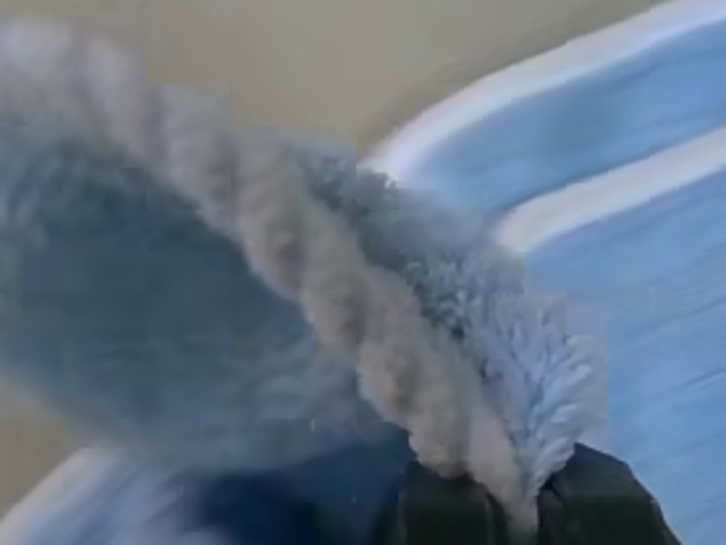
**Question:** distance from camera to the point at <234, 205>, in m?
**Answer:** Approximately 0.078 meters.

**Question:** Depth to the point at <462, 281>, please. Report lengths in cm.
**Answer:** Approximately 9.1 centimeters.

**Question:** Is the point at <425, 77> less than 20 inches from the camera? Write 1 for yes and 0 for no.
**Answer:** 1

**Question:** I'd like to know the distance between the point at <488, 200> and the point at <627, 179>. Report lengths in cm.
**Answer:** Approximately 3.5 centimeters.

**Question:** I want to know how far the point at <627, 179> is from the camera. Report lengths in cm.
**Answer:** Approximately 23.2 centimeters.

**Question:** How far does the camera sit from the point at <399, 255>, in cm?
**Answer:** Approximately 8.8 centimeters.

